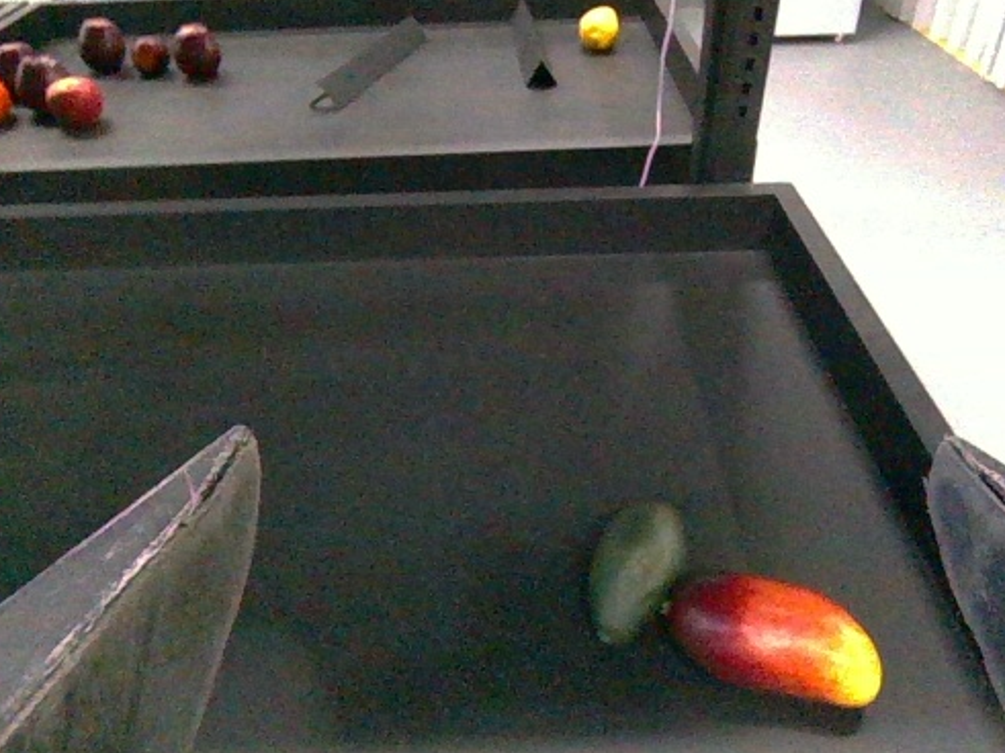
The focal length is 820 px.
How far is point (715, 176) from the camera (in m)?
0.912
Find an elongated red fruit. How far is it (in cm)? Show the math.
Location: (774, 637)
Endpoints: (669, 615), (878, 657)
Size in pixels = √((878 - 669)² + (657 - 615)²) = 213 px
Real size ≈ 11.7 cm
Distance = focal length × real size / size in pixels = 820 × 11.7 / 213 = 45.0 cm
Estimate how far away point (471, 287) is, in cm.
85.1
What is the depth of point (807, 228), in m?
0.823
